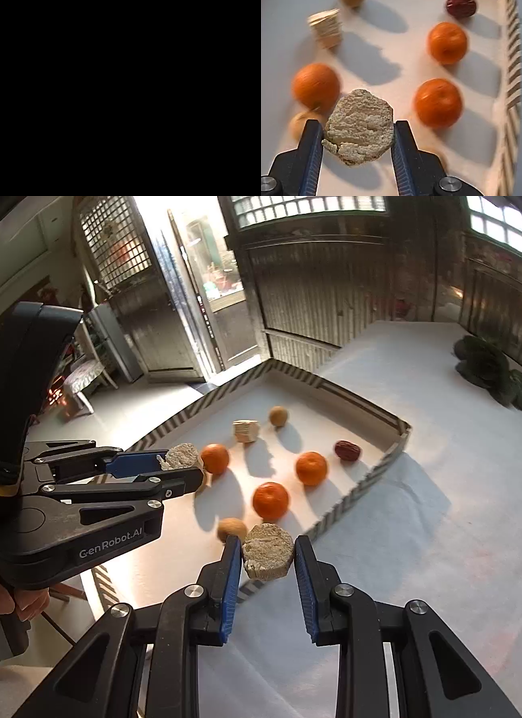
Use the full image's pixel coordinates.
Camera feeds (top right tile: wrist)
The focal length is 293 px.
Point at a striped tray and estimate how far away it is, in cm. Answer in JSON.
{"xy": [509, 55], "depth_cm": 20.1}
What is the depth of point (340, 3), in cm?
25.0
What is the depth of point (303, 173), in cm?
8.5
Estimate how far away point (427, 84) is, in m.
0.186
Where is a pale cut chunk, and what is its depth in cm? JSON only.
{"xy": [326, 30], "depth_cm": 20.9}
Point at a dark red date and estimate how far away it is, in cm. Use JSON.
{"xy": [461, 6], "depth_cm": 22.8}
